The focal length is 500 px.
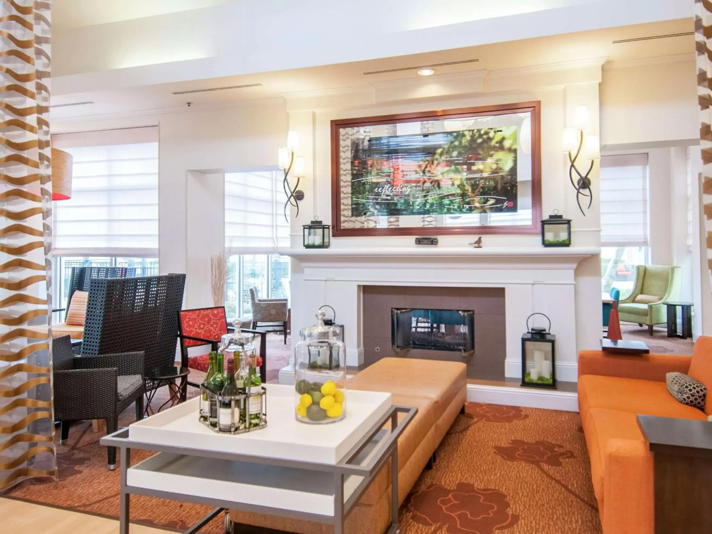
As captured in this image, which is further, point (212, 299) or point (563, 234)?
point (212, 299)

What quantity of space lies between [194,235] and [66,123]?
7.25 ft

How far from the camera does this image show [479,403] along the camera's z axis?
410 cm

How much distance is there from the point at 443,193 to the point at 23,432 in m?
3.47

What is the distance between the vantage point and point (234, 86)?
4.68 m

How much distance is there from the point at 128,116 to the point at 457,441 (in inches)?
197

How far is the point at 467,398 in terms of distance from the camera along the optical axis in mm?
4137

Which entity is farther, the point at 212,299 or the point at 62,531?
the point at 212,299

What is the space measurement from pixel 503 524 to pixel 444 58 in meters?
3.27

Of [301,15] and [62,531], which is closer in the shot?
[62,531]

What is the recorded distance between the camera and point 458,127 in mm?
4446

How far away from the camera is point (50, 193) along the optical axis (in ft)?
9.33

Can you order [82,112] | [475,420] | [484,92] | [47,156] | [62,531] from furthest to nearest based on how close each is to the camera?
[82,112] → [484,92] → [475,420] → [47,156] → [62,531]

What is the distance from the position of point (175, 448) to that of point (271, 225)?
669 cm

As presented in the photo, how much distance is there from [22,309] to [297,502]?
2005 mm

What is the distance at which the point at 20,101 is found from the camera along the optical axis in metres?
2.74

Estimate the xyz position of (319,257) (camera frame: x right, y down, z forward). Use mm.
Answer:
(-348, -91, 4816)

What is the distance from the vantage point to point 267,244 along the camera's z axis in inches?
319

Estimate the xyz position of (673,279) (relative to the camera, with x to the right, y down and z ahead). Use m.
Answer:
(4.48, 0.17, 6.97)

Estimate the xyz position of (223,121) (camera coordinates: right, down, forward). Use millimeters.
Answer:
(-1399, -1542, 5356)

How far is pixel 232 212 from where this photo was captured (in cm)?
719

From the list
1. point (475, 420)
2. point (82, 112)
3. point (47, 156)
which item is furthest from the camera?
point (82, 112)

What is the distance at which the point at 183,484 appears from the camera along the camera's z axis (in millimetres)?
1716
